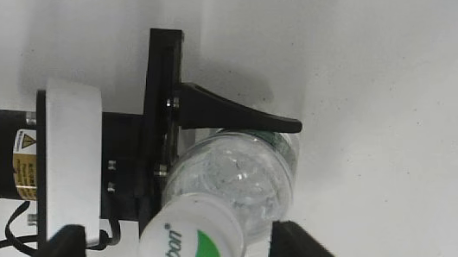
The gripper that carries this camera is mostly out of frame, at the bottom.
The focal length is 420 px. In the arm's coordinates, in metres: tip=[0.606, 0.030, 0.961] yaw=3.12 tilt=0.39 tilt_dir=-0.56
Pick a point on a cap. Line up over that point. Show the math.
Cap: at (194, 250)
Spot straight below the gripper: (199, 227)
Gap right in the picture ~ -0.001 m
Gap up in the picture ~ -0.007 m
Picture right, in the arm's axes = (cos(yaw), sin(yaw)) = (cos(3.12), sin(3.12)) = (-1.000, 0.022)
Picture up, in the arm's axes = (-sin(yaw), cos(yaw)) = (-0.022, -1.000)
Move = gap right * picture right + gap up * picture up = -0.001 * (-1.000, 0.022) + (-0.007) * (-0.022, -1.000) = (0.001, 0.007) m
Target = tip + move = (0.606, 0.030) + (0.001, 0.007) = (0.607, 0.037) m
Length of the move = sqrt(0.001**2 + 0.007**2) = 0.007 m
Lined up before the move (within 0.02 m)? 0.007 < 0.02, so yes
